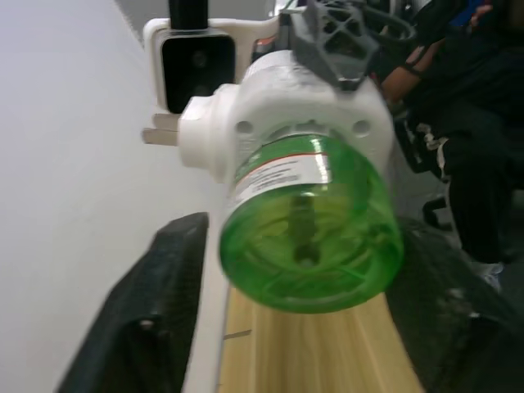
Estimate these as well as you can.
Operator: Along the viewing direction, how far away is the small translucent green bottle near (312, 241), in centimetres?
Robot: 7.5 centimetres
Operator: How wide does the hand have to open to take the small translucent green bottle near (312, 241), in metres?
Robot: 0.045 metres
